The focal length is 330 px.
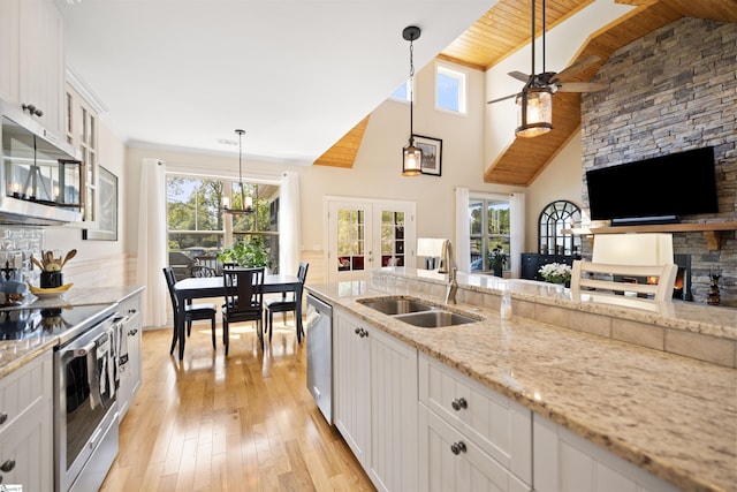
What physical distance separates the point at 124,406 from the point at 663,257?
13.2ft

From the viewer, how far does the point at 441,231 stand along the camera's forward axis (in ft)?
21.0

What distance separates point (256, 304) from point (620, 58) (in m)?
6.02

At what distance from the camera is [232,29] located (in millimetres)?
2117

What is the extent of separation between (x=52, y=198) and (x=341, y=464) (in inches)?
83.3

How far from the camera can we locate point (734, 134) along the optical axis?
12.1ft

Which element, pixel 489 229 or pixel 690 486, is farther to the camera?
pixel 489 229

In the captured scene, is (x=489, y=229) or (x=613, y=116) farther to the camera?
(x=489, y=229)

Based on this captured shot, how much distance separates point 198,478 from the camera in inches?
67.6

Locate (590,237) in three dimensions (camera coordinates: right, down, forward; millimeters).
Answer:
(3461, -126, 5145)

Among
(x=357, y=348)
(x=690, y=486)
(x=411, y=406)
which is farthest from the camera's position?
(x=357, y=348)

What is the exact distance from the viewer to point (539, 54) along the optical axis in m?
5.51

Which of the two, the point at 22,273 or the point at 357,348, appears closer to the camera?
the point at 357,348

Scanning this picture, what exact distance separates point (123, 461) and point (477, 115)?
712cm

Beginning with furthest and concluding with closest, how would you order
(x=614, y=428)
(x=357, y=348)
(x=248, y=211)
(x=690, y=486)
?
1. (x=248, y=211)
2. (x=357, y=348)
3. (x=614, y=428)
4. (x=690, y=486)

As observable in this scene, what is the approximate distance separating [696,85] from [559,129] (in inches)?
83.3

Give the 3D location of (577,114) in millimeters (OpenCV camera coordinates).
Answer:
(3672, -2306, 5789)

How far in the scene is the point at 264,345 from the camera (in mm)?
3822

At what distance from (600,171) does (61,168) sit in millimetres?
5963

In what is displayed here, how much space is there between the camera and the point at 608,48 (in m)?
4.77

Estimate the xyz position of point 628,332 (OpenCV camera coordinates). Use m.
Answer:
(0.91, 0.30, 1.15)

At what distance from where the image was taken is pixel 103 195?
3590mm

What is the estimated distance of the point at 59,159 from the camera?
183 cm
